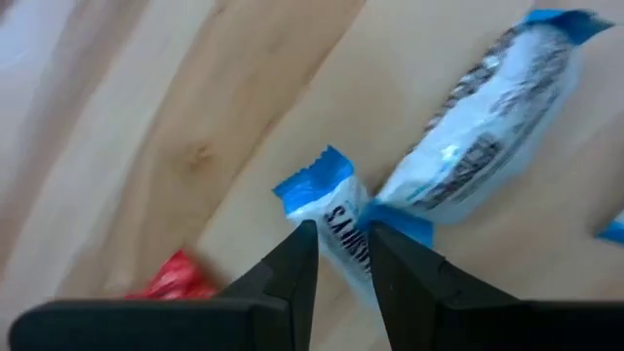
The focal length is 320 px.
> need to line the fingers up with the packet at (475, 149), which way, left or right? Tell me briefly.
Right.
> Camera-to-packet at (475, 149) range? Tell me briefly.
Depth: 3.8 in.
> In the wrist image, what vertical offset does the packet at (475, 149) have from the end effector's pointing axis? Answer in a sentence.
I'd say 1.2 in up.
